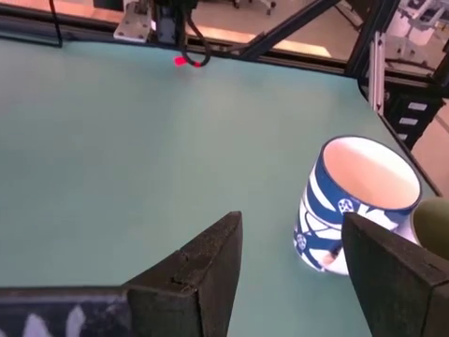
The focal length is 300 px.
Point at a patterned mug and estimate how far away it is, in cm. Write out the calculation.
Position in the image: (356, 200)
Opposite edges: (304, 190), (408, 227)
Size in pixels = sqrt((408 - 304)^2 + (227 - 190)^2) = 110 px
True size: about 8.4 cm
Distance from the camera = focal length * true size / size in pixels = 300 * 8.4 / 110 = 22.9 cm
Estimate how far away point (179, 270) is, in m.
0.07
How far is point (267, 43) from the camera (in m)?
0.55
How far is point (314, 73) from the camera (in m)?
0.59
